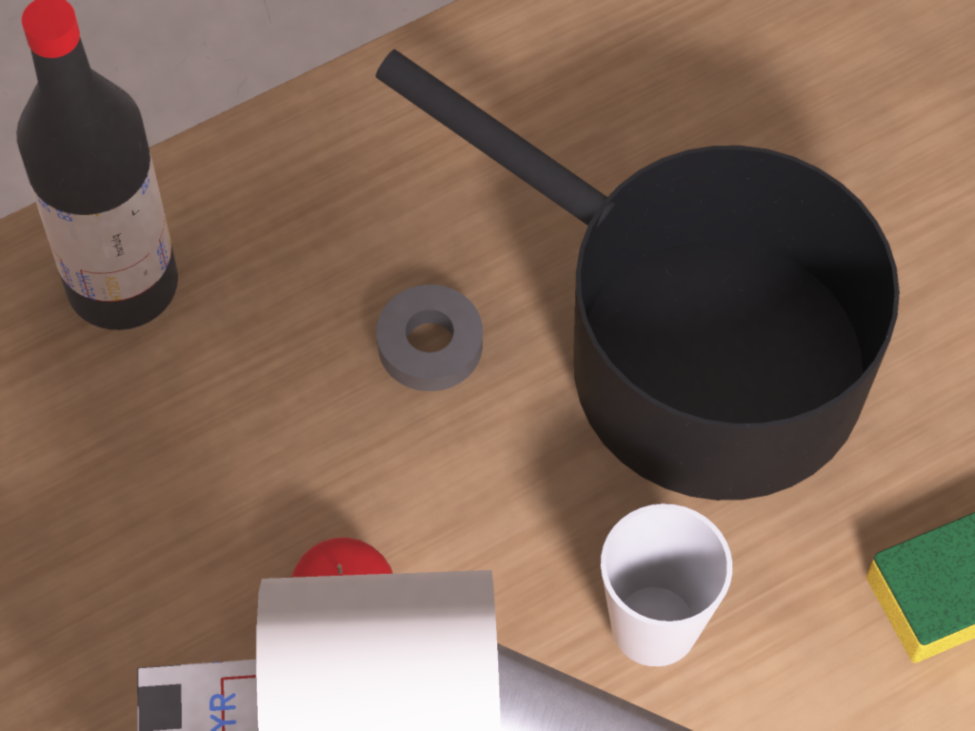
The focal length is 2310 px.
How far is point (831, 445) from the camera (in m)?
1.47
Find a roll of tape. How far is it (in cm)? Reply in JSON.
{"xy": [423, 311], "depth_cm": 152.8}
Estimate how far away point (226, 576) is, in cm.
146.1
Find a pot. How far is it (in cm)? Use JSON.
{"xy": [708, 304], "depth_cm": 154.7}
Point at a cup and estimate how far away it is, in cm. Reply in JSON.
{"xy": [663, 581], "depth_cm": 144.7}
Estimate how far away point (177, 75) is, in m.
2.44
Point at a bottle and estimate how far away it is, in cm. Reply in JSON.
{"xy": [93, 180], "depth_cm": 137.5}
